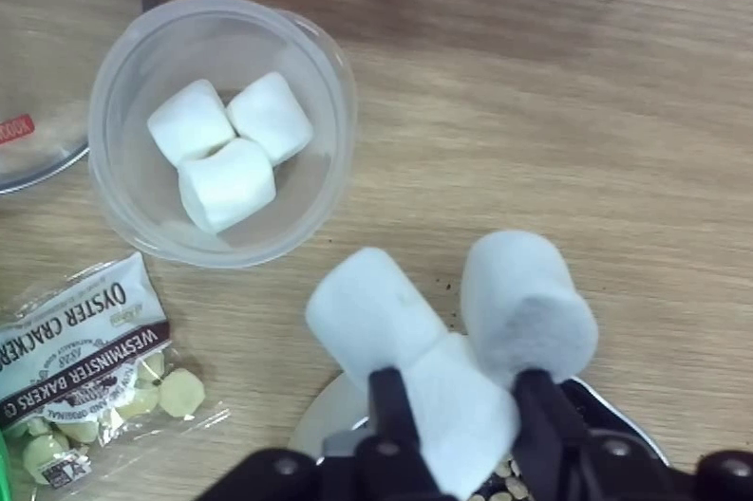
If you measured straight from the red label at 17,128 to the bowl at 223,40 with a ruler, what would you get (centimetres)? 10.0 cm
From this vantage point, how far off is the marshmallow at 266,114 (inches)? 9.7 in
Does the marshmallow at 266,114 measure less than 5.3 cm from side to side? yes
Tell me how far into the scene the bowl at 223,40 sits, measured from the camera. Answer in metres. 0.239 m
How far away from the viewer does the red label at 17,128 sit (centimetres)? 28.0 cm
